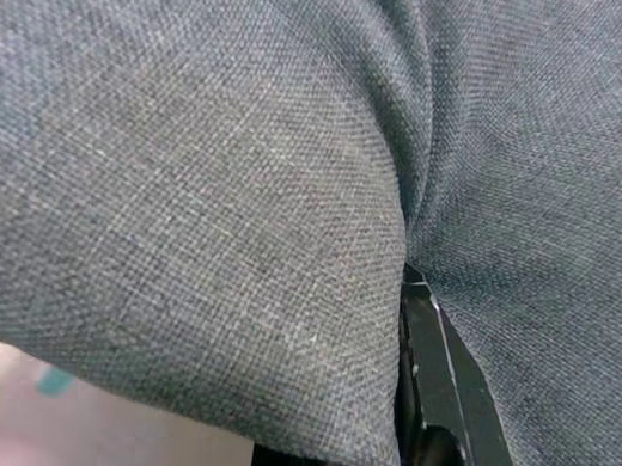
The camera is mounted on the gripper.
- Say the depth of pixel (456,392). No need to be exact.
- about 7 centimeters
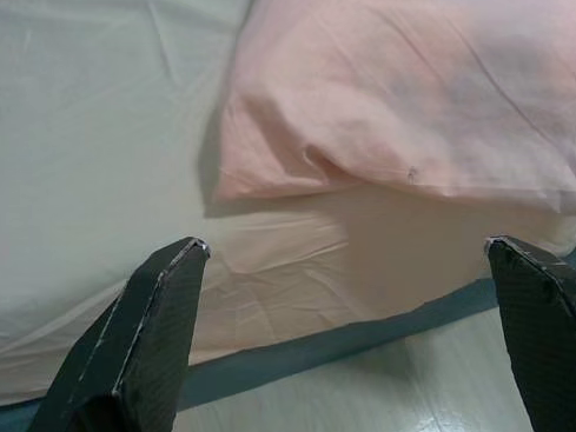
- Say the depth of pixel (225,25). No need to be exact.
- about 56 centimeters
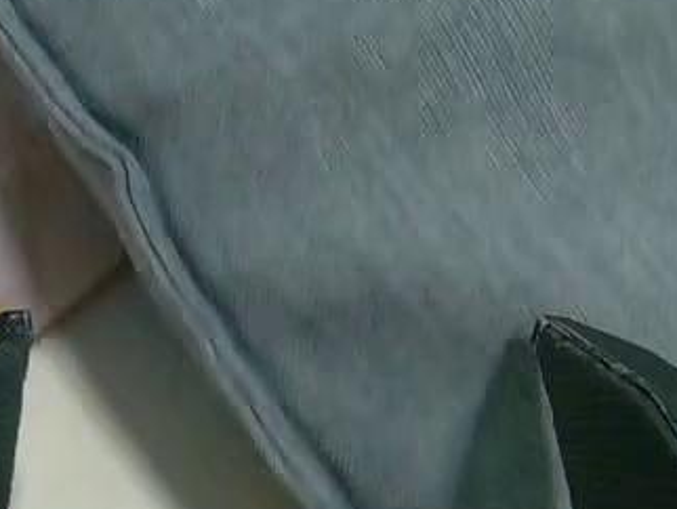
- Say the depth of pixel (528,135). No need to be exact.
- about 13 centimeters
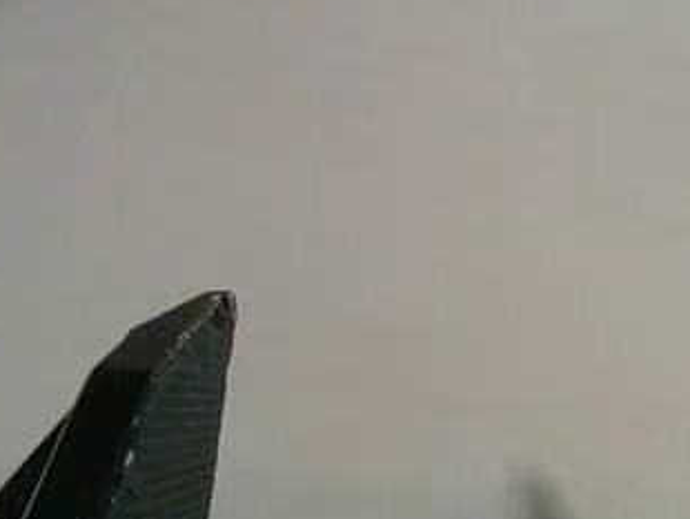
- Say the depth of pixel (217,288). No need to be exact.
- about 17 centimeters
